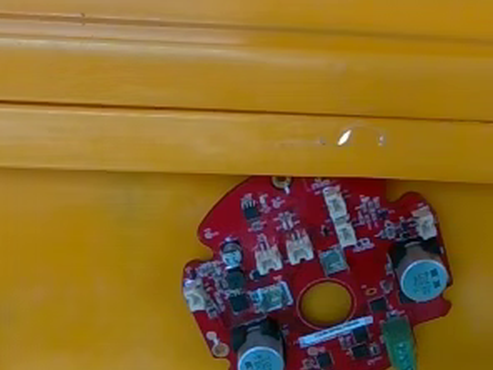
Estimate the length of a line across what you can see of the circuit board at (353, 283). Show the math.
Physical size ≈ 8.9 cm
Opposite edges: (184, 283), (448, 283)
Apparent size = 448 − 184 = 264 px
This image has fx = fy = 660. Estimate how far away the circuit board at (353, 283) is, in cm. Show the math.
Distance from the camera = focal length × physical size / apparent size = 660 × 8.9 / 264 = 22.2 cm
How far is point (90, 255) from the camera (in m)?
0.231
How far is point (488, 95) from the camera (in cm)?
15.9
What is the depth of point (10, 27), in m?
0.206
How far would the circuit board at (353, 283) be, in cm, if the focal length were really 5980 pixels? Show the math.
Distance from the camera = focal length × physical size / apparent size = 5980 × 8.9 / 264 = 201.6 cm
